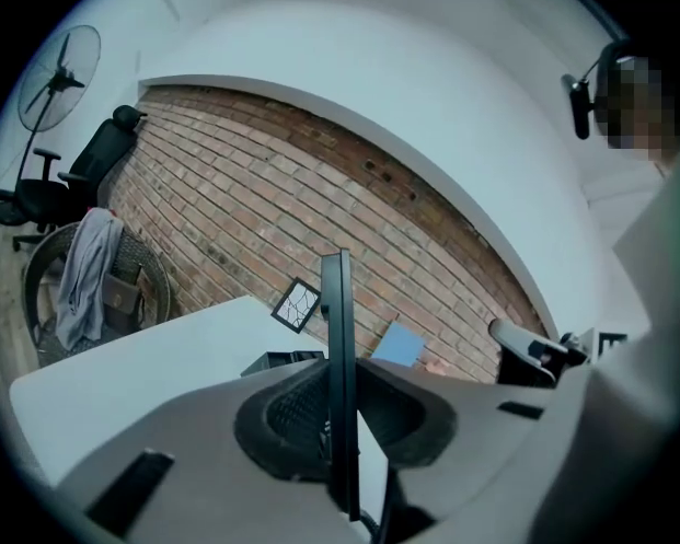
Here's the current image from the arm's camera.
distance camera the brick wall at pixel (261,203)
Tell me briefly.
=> In camera coordinates, the brick wall at pixel (261,203) has a depth of 525 millimeters.
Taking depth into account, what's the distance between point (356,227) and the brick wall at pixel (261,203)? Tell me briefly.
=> The 3D distance between point (356,227) and the brick wall at pixel (261,203) comes to 346 millimeters.
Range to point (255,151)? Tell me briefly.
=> The distance between the lens and point (255,151) is 517 millimeters.
